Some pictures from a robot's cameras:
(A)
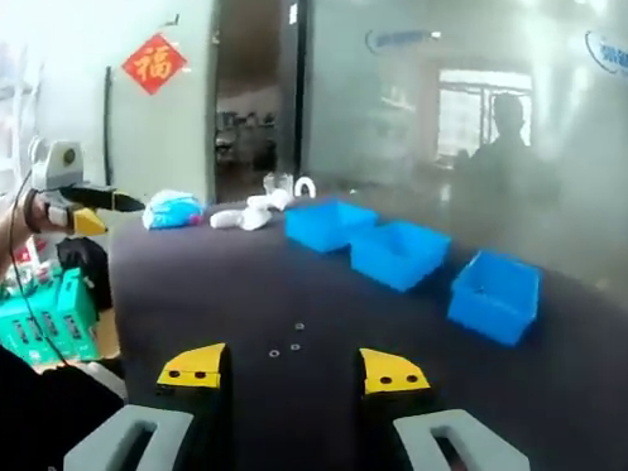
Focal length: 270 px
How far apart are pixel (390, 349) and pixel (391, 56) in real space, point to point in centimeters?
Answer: 73.1
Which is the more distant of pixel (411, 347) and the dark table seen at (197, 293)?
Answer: dark table seen at (197, 293)
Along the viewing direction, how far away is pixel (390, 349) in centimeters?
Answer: 26.6
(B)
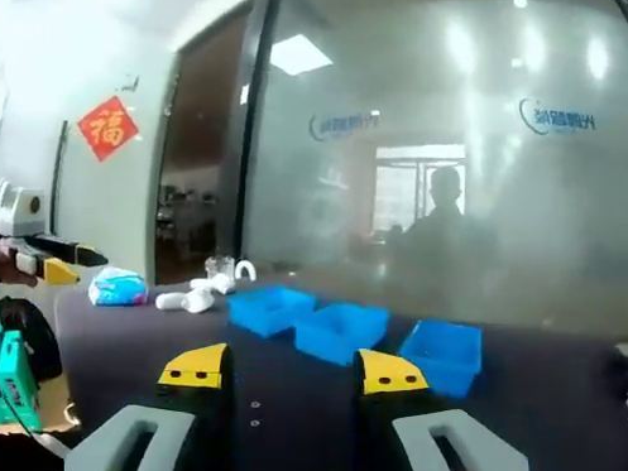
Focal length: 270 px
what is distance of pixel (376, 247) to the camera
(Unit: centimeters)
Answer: 72.0
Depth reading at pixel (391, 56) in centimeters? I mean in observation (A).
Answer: 61.3
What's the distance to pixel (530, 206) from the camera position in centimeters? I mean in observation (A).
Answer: 45.8
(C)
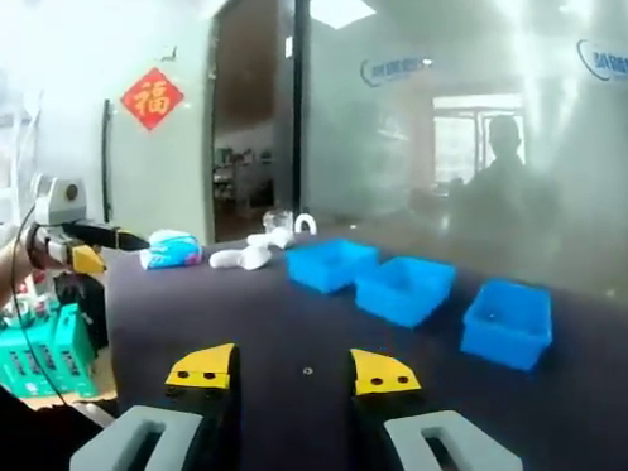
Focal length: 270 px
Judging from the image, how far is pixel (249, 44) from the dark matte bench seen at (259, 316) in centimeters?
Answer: 149.0
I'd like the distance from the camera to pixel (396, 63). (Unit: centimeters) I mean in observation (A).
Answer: 61.0
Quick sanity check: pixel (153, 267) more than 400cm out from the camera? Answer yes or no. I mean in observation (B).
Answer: no
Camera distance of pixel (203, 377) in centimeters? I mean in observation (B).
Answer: 7.6
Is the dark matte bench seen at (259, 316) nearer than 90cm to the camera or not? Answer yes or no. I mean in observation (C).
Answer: yes
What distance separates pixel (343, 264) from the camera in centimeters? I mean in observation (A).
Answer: 45.3
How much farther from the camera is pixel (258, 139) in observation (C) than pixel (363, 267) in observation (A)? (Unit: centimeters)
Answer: 92.9
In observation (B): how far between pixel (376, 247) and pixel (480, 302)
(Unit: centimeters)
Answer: 32.2
